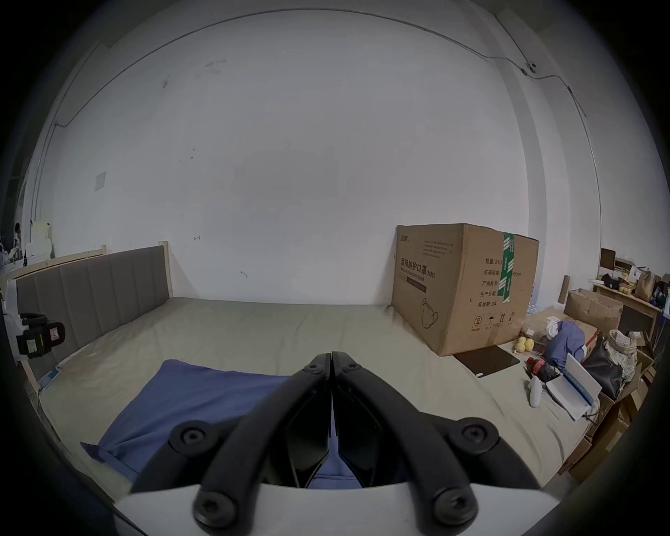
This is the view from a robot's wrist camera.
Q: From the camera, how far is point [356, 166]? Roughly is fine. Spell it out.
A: One thousand sixty millimetres
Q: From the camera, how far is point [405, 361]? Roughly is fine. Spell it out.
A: Six hundred nineteen millimetres
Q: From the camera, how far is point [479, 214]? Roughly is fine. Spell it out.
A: One thousand one hundred seventy-six millimetres
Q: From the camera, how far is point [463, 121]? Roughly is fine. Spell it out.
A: One thousand twenty-nine millimetres
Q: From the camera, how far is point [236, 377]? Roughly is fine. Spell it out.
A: Four hundred seventy-three millimetres
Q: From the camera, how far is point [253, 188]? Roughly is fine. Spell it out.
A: One thousand thirty millimetres
